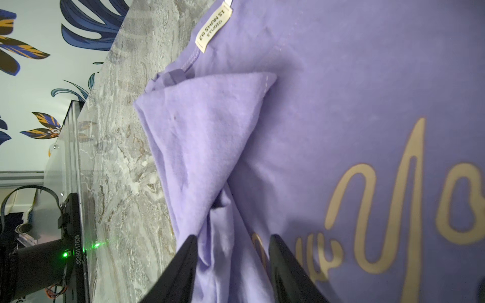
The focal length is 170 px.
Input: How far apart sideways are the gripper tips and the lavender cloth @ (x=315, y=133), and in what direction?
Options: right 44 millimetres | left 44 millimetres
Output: right 44 millimetres
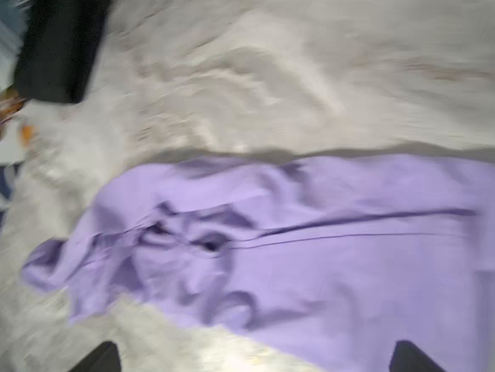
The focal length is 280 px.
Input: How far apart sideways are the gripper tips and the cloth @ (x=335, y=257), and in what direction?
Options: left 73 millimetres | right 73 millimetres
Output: right 73 millimetres
